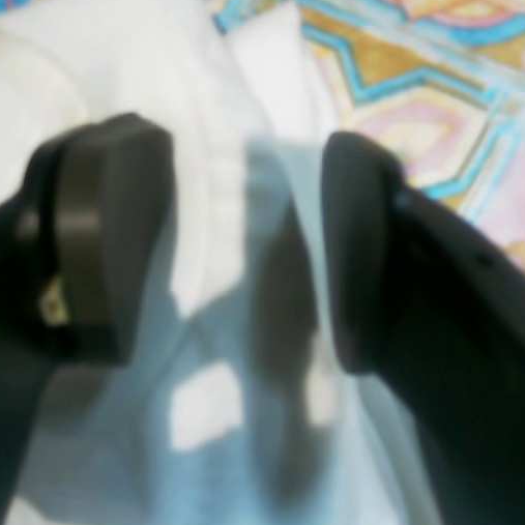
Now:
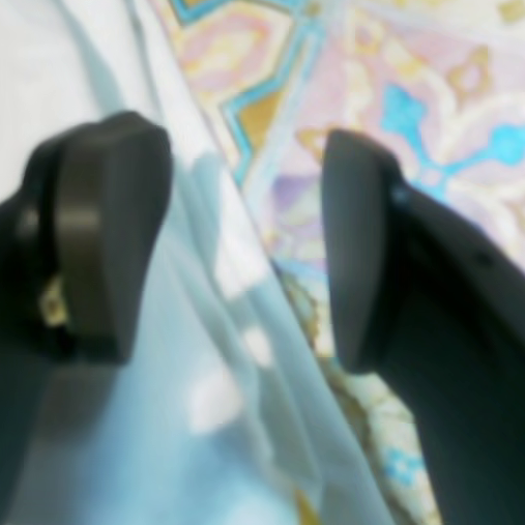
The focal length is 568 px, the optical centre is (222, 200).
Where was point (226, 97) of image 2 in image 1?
hidden
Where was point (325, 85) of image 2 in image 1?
[516, 196]
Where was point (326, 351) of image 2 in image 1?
hidden
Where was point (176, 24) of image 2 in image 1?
[348, 102]
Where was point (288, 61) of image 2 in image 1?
[476, 164]
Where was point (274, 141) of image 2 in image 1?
hidden
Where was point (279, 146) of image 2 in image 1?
hidden
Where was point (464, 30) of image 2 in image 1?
out of view
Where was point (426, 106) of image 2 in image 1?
out of view
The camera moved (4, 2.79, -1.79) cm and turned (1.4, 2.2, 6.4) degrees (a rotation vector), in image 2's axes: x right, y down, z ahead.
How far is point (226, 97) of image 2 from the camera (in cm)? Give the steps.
Match in image 1: hidden, so can't triangulate
Depth by eye ≈ 17.5 cm
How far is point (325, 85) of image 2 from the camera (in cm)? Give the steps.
Match in image 1: (516, 196)
Lens distortion: small
Without the rotation = (516, 196) rotated by (-1.4, -2.2, -6.4) degrees = (487, 179)
Parallax in x = 487 − 325 = 162 px
Pixels from centre = 487 − 222 = 265 px
Depth = (focal length × move right − pixels from centre × move ahead) ÷ parallax = (568 × 4 − 265 × (-1.79)) ÷ 162 = (2272 − (-474.35)) ÷ 162 = 2746.35 ÷ 162 = 17.0 cm
